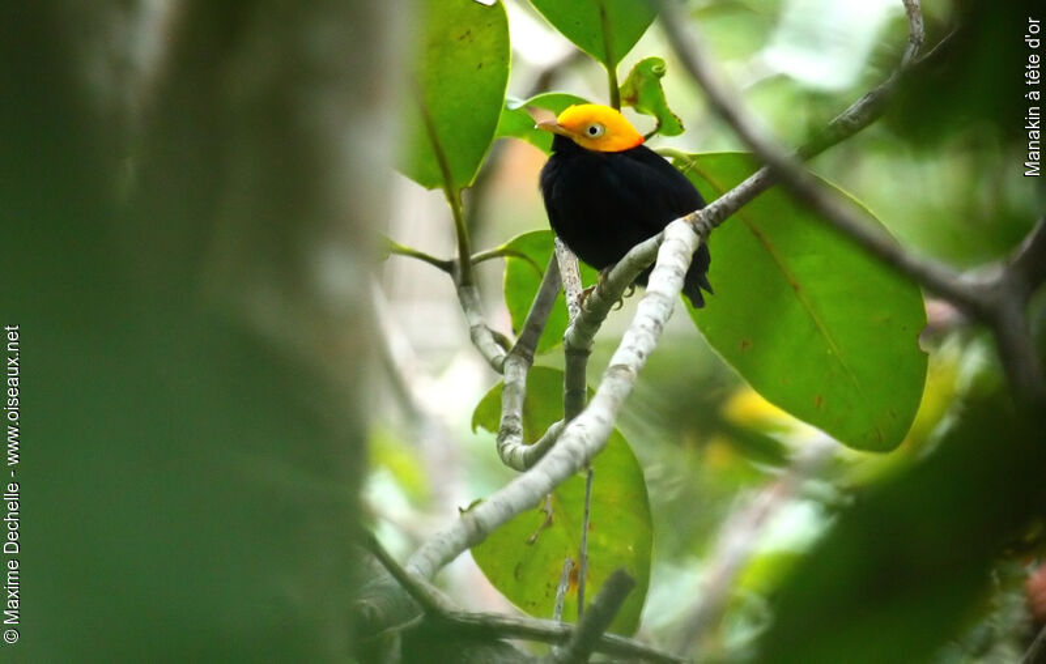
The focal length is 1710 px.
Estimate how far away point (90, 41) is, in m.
0.37
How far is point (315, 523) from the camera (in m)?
0.33
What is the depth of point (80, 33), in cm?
36.8
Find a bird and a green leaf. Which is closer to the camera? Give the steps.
Bird: pixel (615, 192), depth ≈ 60.9 cm
Green leaf: pixel (811, 315), depth ≈ 51.2 cm
Depths: 51.2 < 60.9
Closer: green leaf
